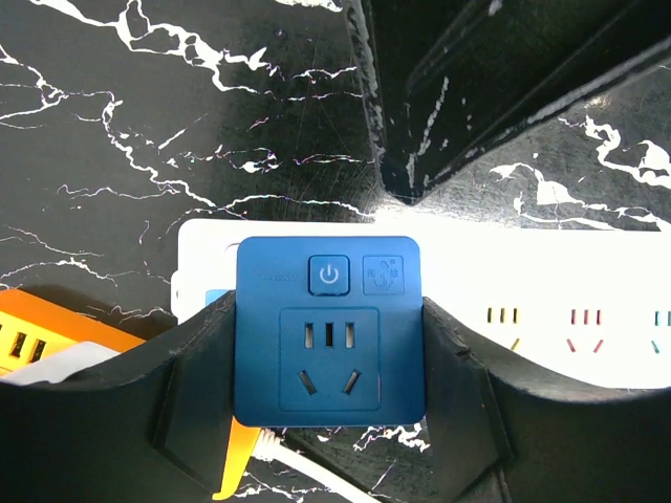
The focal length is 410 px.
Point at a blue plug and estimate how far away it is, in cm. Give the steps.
Location: (329, 345)
Endpoints: (329, 237), (329, 425)
Size in the image = 425 - 237 = 188 px
Actual size: about 5.7 cm
Distance from the camera = focal length * actual size / size in the image = 410 * 5.7 / 188 = 12.4 cm
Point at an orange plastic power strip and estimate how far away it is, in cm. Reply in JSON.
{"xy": [38, 329], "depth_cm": 19.0}
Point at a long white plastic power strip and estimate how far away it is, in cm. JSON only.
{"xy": [577, 301], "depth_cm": 19.8}
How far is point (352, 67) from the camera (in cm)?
21.9
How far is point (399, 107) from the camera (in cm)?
9.2
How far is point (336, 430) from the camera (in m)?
0.228
